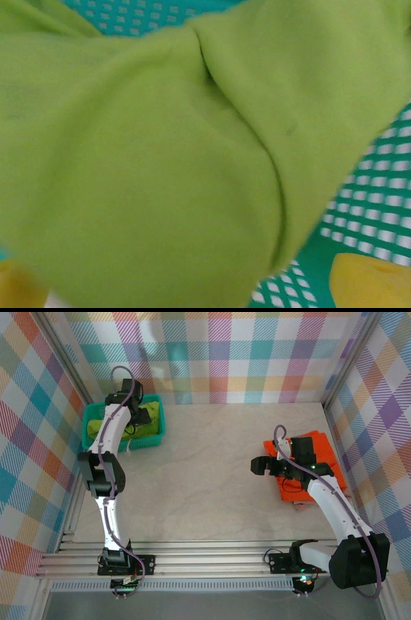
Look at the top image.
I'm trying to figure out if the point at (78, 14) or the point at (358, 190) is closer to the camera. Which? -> point at (358, 190)
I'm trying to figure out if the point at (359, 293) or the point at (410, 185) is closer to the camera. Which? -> point at (359, 293)
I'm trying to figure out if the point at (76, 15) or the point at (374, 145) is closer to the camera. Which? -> point at (374, 145)
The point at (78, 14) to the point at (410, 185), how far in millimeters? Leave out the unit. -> 275
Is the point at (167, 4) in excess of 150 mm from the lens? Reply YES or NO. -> YES
